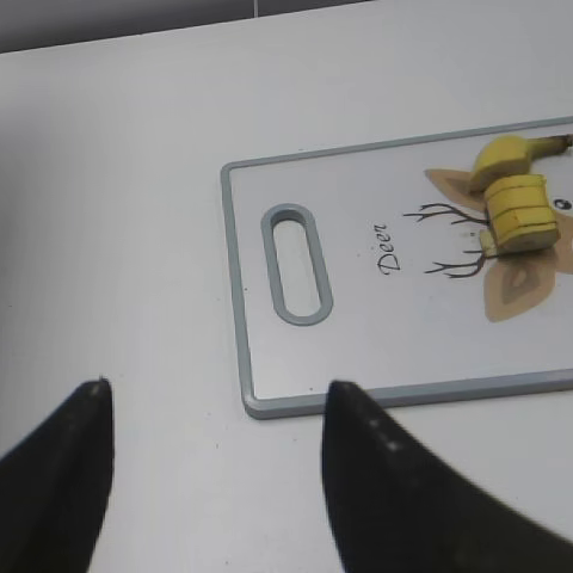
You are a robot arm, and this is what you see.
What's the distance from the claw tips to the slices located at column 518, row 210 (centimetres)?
Around 33 cm.
